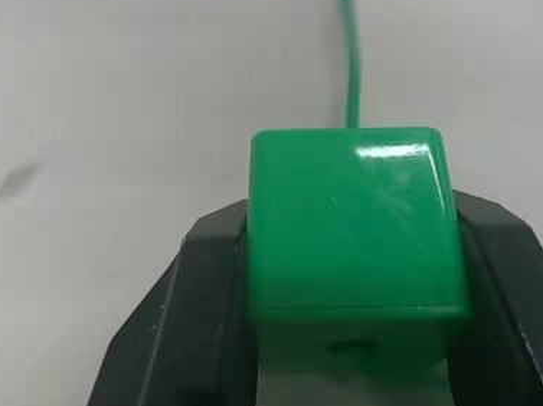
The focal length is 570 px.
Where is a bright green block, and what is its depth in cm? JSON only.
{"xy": [356, 264], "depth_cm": 7.0}
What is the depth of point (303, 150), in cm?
7.9
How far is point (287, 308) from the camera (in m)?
0.068
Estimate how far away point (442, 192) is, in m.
0.075
